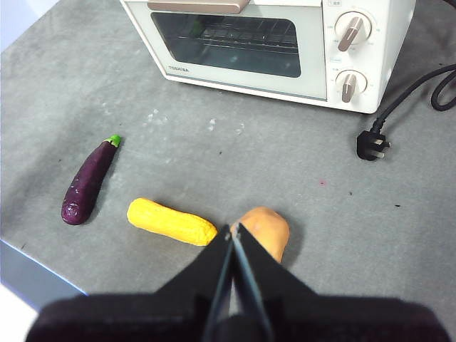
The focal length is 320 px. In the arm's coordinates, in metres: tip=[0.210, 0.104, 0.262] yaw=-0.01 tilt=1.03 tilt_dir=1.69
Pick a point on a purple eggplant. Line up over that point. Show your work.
Purple eggplant: at (81, 195)
Going straight down, the gripper lands at: (283, 340)
Error right in the picture ≈ -0.273 m
Error up in the picture ≈ 0.191 m
Picture right, in the arm's axes = (cos(yaw), sin(yaw)) = (cos(-0.01), sin(-0.01)) = (1.000, -0.010)
Picture up, in the arm's axes = (-sin(yaw), cos(yaw)) = (0.010, 1.000)
Move = error right · picture right + error up · picture up = -0.273 · (1.000, -0.010) + 0.191 · (0.010, 1.000) = (-0.271, 0.194) m
New position = tip + move = (0.210, 0.104) + (-0.271, 0.194) = (-0.061, 0.298) m
Distance to move = √((-0.271)² + 0.194²) = 0.333 m
Lined up before the move (within 0.02 m)? 0.333 ≥ 0.02, so no
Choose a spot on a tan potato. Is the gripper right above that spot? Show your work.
Tan potato: at (268, 227)
Going straight down, the gripper lands at: (283, 340)
Error right in the picture ≈ -0.003 m
Error up in the picture ≈ 0.099 m
Picture right, in the arm's axes = (cos(yaw), sin(yaw)) = (cos(-0.01), sin(-0.01)) = (1.000, -0.010)
Picture up, in the arm's axes = (-sin(yaw), cos(yaw)) = (0.010, 1.000)
Move = error right · picture right + error up · picture up = -0.003 · (1.000, -0.010) + 0.099 · (0.010, 1.000) = (-0.002, 0.099) m
New position = tip + move = (0.210, 0.104) + (-0.002, 0.099) = (0.208, 0.203) m
Distance to move = √((-0.002)² + 0.099²) = 0.099 m
Lined up (within 0.02 m)? 0.099 ≥ 0.02, so no
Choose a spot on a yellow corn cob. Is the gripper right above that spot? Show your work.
Yellow corn cob: at (147, 215)
Going straight down, the gripper lands at: (283, 340)
Error right in the picture ≈ -0.159 m
Error up in the picture ≈ 0.142 m
Picture right, in the arm's axes = (cos(yaw), sin(yaw)) = (cos(-0.01), sin(-0.01)) = (1.000, -0.010)
Picture up, in the arm's axes = (-sin(yaw), cos(yaw)) = (0.010, 1.000)
Move = error right · picture right + error up · picture up = -0.159 · (1.000, -0.010) + 0.142 · (0.010, 1.000) = (-0.158, 0.144) m
New position = tip + move = (0.210, 0.104) + (-0.158, 0.144) = (0.052, 0.248) m
Distance to move = √((-0.158)² + 0.144²) = 0.214 m
Lined up (within 0.02 m)? 0.214 ≥ 0.02, so no
